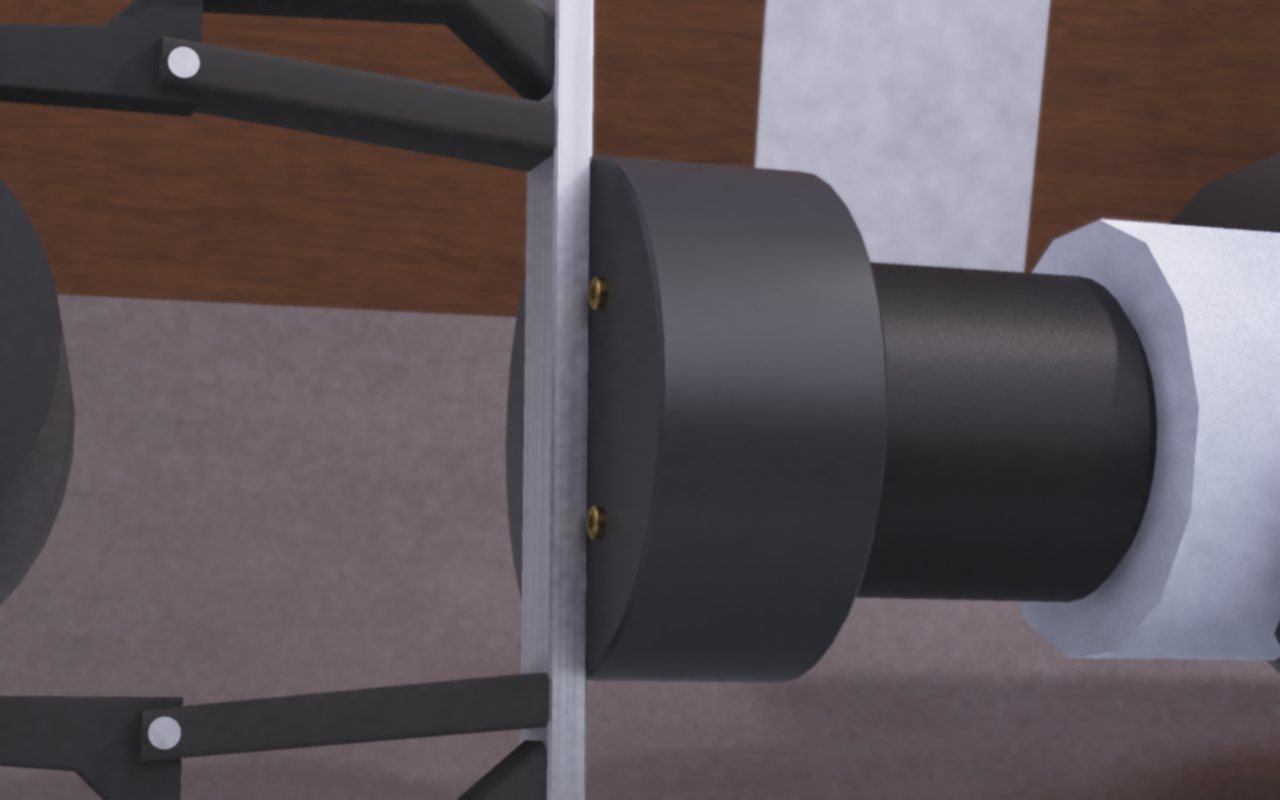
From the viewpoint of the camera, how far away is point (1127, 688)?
0.502 m

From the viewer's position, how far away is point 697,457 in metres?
0.351

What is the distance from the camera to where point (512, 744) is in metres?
0.459

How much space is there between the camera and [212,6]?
37.8 cm

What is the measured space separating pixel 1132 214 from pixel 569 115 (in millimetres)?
3665

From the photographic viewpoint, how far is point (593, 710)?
0.476 meters

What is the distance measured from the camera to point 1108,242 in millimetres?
410

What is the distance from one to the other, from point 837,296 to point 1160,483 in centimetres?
6.5

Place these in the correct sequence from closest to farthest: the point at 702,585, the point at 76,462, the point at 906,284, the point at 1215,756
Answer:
the point at 702,585 < the point at 906,284 < the point at 1215,756 < the point at 76,462

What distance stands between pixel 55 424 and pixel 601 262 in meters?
0.087

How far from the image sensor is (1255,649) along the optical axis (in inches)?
16.07

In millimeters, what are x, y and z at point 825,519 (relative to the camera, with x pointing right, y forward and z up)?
(26, 360, -17)

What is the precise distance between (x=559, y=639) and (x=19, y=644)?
161 millimetres

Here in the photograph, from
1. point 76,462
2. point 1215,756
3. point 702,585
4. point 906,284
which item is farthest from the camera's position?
point 76,462

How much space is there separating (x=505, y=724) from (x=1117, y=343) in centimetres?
11.1

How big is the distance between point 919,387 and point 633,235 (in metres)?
0.049

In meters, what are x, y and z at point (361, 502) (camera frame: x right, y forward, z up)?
(-0.065, 0.589, -0.024)

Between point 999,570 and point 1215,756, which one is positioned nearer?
point 999,570

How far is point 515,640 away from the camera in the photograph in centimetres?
50.9

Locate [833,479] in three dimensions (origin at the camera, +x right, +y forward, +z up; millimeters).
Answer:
(27, 358, -11)

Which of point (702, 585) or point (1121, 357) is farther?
point (1121, 357)

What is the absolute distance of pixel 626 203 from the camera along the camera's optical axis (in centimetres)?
36.8
